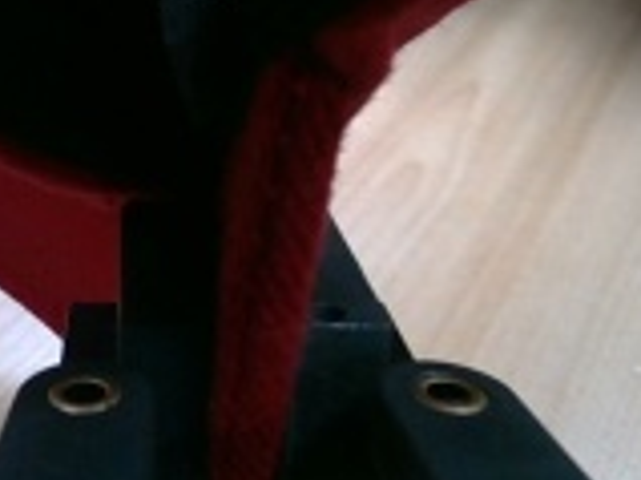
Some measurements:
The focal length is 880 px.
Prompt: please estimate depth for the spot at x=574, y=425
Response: 30.3 cm.

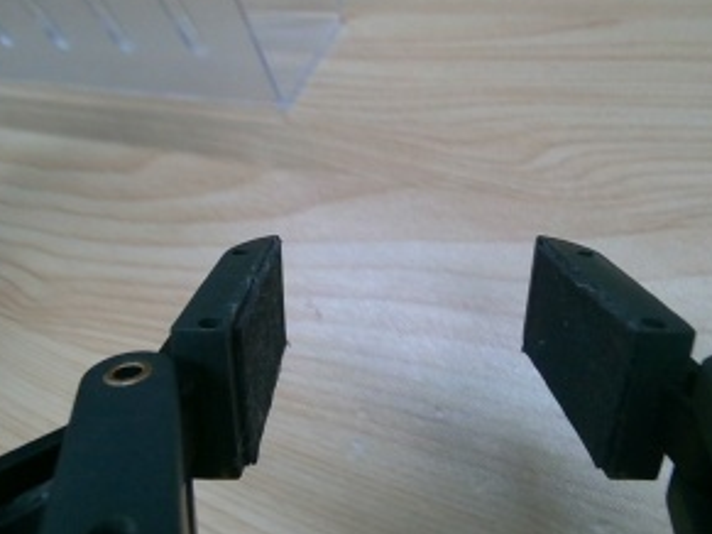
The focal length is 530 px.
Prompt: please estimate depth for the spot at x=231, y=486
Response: 13.9 cm.

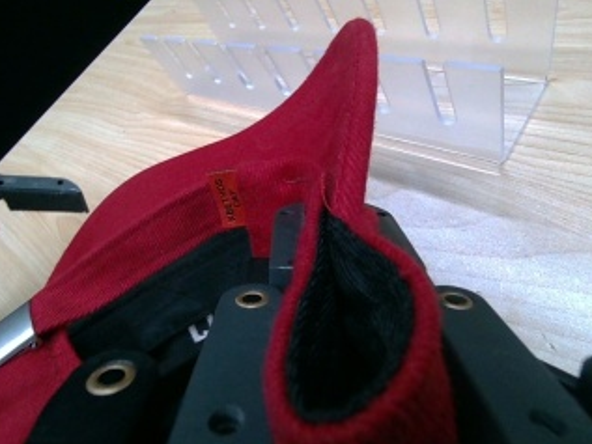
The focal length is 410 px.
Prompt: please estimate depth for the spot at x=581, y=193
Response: 19.4 cm.

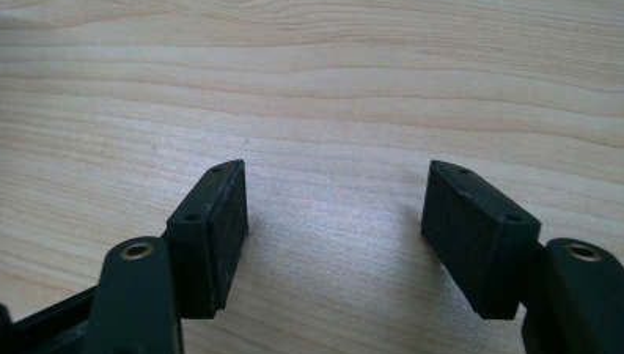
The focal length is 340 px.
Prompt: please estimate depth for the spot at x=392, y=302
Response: 9.9 cm.

